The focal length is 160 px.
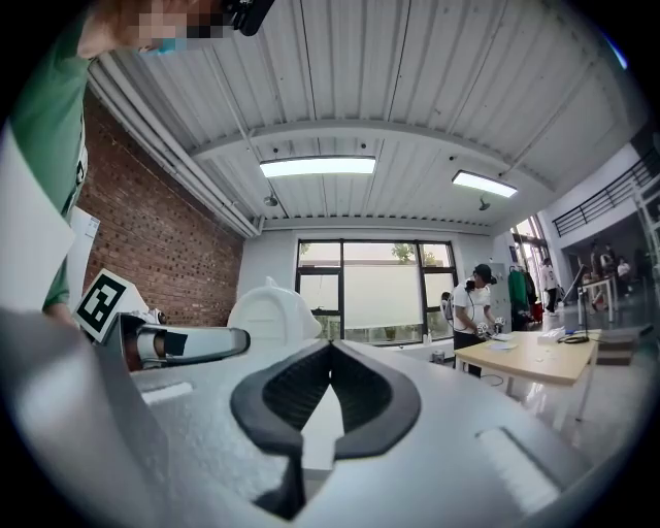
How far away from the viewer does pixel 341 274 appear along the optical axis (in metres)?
2.97

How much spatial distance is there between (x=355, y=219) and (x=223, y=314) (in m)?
2.92

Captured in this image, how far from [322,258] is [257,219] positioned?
5.032ft

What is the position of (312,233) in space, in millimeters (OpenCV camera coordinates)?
(-342, -631, 2968)

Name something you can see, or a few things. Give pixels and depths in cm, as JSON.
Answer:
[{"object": "soap dish", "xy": [273, 314], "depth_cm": 14.5}]

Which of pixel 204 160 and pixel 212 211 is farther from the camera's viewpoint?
pixel 212 211

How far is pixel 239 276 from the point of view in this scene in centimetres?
278.6

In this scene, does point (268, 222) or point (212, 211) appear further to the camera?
point (268, 222)

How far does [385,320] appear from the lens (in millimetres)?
2765

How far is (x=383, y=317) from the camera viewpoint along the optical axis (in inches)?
109.43

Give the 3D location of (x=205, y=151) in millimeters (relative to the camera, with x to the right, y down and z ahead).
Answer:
(-1339, -1234, 1164)

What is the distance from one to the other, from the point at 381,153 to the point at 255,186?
5.864 ft

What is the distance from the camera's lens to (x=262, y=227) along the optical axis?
290.4 cm

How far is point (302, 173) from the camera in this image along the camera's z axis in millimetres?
1452

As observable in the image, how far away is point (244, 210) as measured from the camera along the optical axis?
2570mm

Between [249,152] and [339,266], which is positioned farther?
[339,266]

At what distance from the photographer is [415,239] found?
10.162ft

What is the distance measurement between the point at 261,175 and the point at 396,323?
333.3cm
